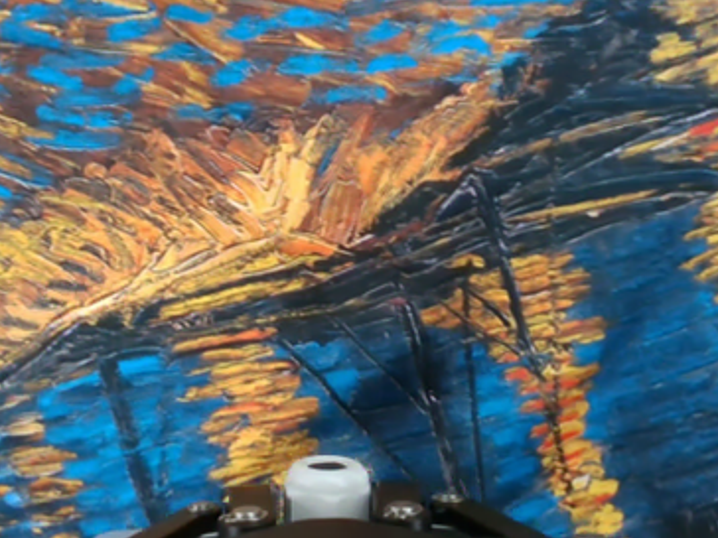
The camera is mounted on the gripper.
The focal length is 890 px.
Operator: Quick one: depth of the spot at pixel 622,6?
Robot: The spot at pixel 622,6 sits about 506 mm away.
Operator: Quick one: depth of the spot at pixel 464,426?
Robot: The spot at pixel 464,426 sits about 518 mm away.
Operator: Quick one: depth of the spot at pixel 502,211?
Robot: The spot at pixel 502,211 sits about 511 mm away.
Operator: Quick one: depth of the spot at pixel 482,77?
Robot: The spot at pixel 482,77 sits about 506 mm away.
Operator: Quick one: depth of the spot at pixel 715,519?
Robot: The spot at pixel 715,519 sits about 525 mm away.
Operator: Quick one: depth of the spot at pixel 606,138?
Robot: The spot at pixel 606,138 sits about 509 mm away.
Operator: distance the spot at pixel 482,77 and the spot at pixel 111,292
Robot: roughly 244 mm
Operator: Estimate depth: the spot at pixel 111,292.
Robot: Close to 509 mm.
